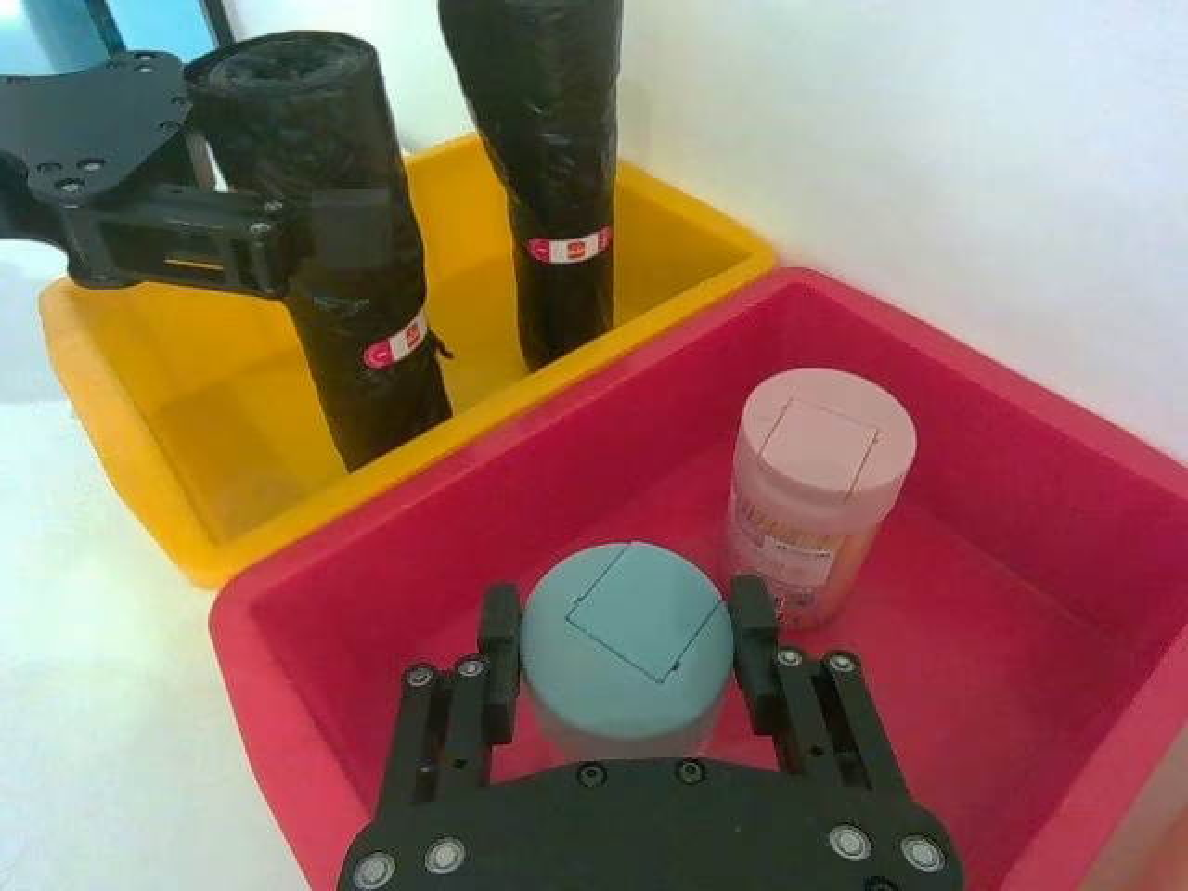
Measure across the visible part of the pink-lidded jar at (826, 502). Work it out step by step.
Real size ≈ 4.6 cm
Edge pixels: (734, 456), (879, 528)
Apparent size = √((879 − 734)² + (528 − 456)²) = 162 px
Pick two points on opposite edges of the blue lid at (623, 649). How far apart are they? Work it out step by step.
Real size ≈ 4.4 cm
Edge pixels: (523, 660), (732, 639)
Apparent size = √((732 − 523)² + (660 − 639)²) = 210 px
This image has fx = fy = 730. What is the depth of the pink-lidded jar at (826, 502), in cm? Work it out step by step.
Depth = focal length × real size ÷ apparent size = 730 × 4.6 ÷ 162 = 20.7 cm
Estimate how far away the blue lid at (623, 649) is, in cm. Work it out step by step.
Depth = focal length × real size ÷ apparent size = 730 × 4.4 ÷ 210 = 15.3 cm
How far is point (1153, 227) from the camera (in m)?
0.196
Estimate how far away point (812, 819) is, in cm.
9.6
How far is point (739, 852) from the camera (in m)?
0.091
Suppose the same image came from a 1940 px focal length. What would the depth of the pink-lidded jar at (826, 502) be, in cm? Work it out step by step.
Depth = focal length × real size ÷ apparent size = 1940 × 4.6 ÷ 162 = 55.1 cm
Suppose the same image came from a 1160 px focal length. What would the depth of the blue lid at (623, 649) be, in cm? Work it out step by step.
Depth = focal length × real size ÷ apparent size = 1160 × 4.4 ÷ 210 = 24.3 cm
